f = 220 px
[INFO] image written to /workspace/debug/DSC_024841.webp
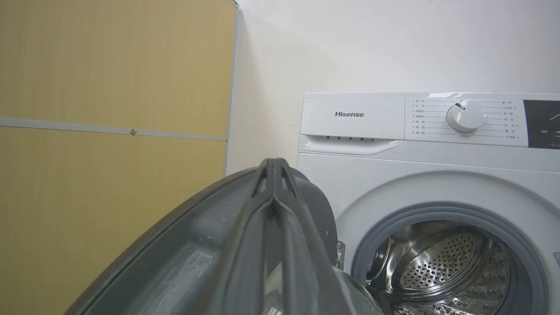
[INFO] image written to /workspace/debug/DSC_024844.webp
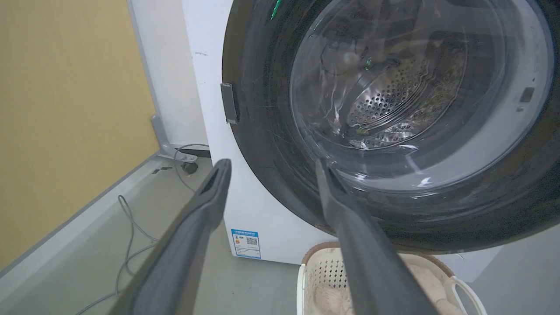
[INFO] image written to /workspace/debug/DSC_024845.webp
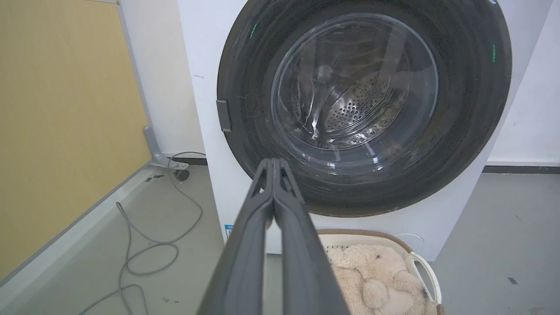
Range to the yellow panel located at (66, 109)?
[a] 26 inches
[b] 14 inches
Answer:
a
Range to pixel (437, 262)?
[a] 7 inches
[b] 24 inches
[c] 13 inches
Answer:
b
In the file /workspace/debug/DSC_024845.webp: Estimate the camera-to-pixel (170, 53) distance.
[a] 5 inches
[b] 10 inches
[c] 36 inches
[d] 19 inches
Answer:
c
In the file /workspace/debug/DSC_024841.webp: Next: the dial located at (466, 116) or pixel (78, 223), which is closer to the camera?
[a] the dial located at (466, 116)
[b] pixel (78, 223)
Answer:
a
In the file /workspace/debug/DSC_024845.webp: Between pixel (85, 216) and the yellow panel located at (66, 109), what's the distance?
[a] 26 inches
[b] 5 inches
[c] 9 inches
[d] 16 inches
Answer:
d
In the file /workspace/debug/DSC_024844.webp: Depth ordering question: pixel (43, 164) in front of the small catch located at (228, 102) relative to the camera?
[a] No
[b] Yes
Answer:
a
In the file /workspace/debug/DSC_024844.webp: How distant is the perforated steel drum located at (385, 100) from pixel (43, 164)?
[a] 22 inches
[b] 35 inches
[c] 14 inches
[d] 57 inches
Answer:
b
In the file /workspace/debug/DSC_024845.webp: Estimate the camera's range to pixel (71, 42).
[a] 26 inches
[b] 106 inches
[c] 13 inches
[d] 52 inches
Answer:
a
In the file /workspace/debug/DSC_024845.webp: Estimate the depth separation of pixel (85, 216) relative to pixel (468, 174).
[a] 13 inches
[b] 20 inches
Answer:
a
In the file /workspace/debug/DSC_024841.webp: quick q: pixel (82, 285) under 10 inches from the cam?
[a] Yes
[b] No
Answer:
b
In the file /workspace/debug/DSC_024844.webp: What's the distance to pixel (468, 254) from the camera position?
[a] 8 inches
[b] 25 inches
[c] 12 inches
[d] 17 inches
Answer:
d
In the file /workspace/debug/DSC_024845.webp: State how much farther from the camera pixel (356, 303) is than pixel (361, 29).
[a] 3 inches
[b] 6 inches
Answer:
a
